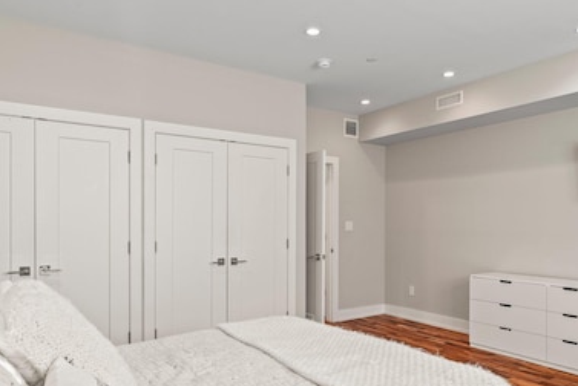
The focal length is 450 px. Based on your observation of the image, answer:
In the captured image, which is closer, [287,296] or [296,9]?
[296,9]

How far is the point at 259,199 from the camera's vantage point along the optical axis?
425cm

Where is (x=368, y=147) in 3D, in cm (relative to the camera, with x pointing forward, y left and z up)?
(607, -108, 59)

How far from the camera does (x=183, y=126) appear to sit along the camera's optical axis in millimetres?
3896

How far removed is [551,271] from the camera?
167 inches

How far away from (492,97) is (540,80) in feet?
1.54

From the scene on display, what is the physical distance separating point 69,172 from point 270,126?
182cm

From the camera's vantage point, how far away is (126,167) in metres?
3.63

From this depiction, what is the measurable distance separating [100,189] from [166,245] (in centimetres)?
66

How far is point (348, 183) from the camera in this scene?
19.2 feet

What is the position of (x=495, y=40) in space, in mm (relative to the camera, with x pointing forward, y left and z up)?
(3504, -1606, 1165)

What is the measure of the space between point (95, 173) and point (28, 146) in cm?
46

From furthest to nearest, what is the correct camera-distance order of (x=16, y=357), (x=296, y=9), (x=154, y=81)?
(x=154, y=81) > (x=296, y=9) > (x=16, y=357)

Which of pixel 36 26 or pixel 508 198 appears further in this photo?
pixel 508 198

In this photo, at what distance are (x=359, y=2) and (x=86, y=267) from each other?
8.78 ft

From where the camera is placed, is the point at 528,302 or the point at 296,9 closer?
the point at 296,9

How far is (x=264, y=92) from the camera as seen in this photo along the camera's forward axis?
14.5 ft

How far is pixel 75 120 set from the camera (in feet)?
11.4

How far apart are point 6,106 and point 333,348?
108 inches

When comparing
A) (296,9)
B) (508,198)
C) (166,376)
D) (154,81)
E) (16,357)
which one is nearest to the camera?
(16,357)

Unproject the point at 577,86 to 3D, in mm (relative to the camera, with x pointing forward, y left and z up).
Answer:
(3665, -2384, 869)

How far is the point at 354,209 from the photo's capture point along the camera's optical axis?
5897 mm

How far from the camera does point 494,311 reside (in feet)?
13.9
